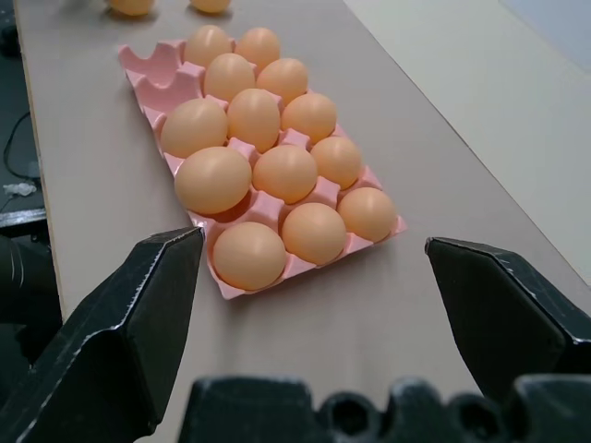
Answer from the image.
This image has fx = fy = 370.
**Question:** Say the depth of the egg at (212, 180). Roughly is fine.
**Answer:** Around 21 centimetres.

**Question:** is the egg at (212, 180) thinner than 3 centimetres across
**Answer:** Nope.

